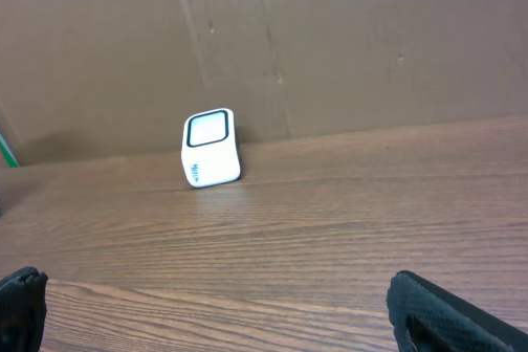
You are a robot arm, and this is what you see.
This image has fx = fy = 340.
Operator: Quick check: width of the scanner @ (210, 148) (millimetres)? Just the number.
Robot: 90
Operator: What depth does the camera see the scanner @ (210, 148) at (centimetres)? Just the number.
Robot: 53.4
